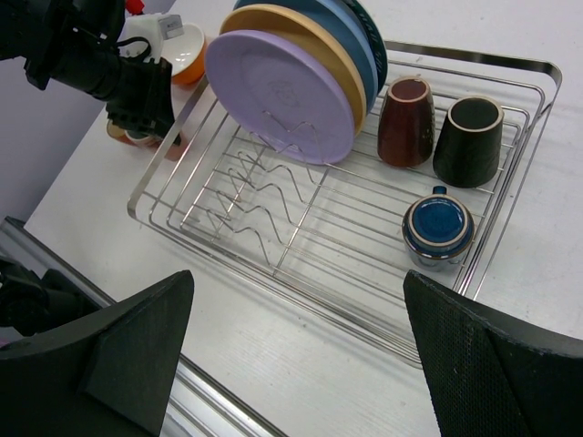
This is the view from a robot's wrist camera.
[INFO] the blue plate located at (331, 14) lateral side vs the fingertips: right
[INFO] forward distance from the jaw tips along the approach axis to the blue plate located at (331, 14): 29 cm
[INFO] claw tip to the yellow plate located at (282, 22) distance: 29 cm
